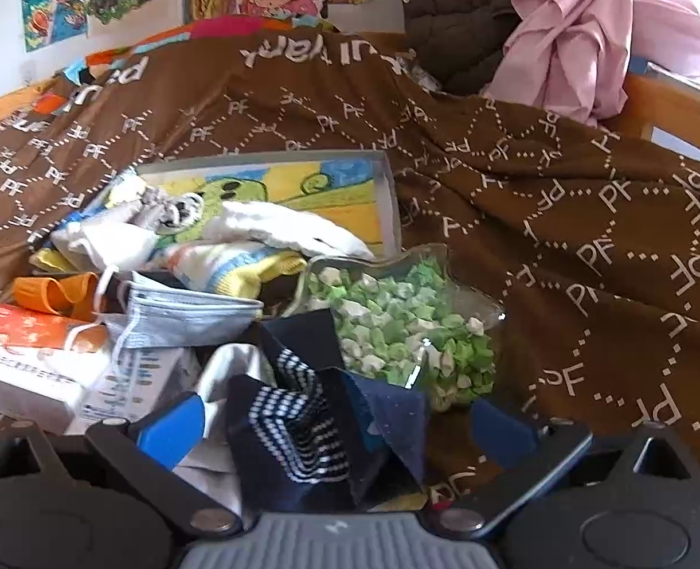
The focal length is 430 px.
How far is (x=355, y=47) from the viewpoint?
66.1 centimetres

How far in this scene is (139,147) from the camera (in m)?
0.576

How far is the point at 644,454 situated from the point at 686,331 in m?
0.182

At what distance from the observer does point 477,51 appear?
2.207 feet

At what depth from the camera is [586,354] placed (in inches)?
10.06

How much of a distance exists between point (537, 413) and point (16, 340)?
0.355m

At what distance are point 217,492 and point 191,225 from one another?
1.140 feet

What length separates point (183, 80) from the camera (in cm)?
64.4

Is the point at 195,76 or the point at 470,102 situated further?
the point at 195,76

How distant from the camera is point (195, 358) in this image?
294 millimetres

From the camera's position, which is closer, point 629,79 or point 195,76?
point 629,79

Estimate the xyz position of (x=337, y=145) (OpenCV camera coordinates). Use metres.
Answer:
(-0.017, -0.192, 0.568)

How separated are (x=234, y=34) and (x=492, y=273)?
2.287 ft

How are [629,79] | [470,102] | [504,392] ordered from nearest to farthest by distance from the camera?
1. [504,392]
2. [629,79]
3. [470,102]

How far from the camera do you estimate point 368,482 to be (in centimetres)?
16.5

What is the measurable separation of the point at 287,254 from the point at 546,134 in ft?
1.083

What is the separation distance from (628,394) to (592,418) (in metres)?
0.027

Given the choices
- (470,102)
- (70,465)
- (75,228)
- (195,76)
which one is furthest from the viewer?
(195,76)

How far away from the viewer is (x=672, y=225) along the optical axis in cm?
24.3

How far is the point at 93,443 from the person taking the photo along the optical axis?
6.9 centimetres

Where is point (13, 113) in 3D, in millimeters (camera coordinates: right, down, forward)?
(-784, -409, 702)

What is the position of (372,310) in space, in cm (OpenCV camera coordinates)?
(1.4, 1.6, 26.4)
